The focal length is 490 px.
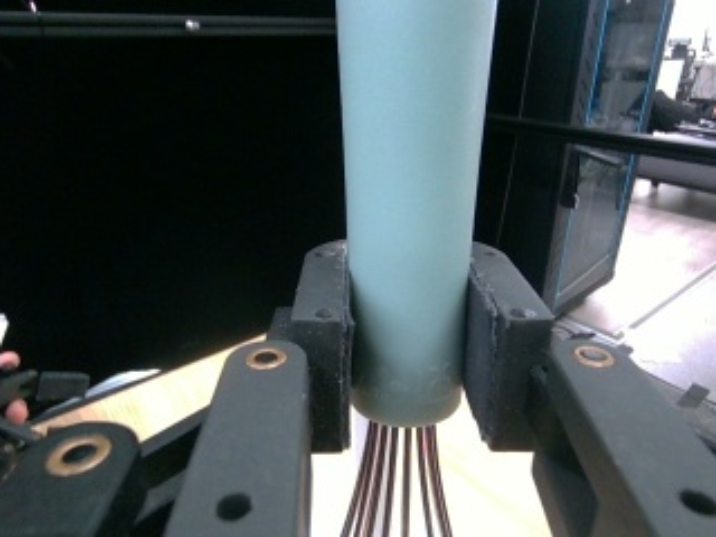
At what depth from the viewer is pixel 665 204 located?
3.035m

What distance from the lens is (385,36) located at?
0.070 meters

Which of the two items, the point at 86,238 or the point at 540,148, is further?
the point at 540,148

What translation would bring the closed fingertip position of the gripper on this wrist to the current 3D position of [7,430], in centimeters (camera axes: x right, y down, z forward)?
(-26.6, 11.2, 24.7)

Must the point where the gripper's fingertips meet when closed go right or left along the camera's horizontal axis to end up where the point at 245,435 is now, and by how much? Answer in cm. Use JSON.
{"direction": "left", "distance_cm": 2.5}

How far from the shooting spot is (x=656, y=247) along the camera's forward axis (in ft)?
8.038

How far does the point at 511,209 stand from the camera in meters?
1.525

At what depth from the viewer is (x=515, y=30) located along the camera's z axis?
123.7cm

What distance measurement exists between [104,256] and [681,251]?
254.1cm

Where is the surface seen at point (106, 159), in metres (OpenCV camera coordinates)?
(-0.545, -0.236, 1.067)

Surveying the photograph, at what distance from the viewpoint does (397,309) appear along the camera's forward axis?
0.280 ft

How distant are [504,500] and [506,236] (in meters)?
1.265

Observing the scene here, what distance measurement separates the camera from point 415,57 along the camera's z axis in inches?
2.76

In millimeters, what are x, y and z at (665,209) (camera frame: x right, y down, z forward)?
(1917, -369, 2950)

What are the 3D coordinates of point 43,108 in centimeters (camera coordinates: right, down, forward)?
(-61.7, -31.5, 96.9)

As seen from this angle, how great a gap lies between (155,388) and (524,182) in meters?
1.247

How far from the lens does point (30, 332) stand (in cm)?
110.9

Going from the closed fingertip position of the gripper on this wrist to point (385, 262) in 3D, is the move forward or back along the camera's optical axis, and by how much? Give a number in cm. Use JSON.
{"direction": "back", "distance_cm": 2.9}

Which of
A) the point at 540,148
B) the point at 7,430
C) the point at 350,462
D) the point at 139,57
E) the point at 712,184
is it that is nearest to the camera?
the point at 7,430

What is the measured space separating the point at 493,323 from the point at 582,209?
173.7cm

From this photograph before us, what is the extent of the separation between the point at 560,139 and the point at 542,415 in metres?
1.198

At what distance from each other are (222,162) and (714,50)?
14.401 ft

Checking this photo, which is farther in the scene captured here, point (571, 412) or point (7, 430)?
point (7, 430)

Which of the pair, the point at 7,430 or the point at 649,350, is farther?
the point at 649,350

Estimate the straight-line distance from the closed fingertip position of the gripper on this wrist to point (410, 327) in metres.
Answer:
0.027

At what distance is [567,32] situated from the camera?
1261 millimetres

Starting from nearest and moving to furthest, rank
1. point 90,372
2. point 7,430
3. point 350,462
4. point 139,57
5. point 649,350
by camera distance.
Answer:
point 7,430 → point 350,462 → point 139,57 → point 90,372 → point 649,350
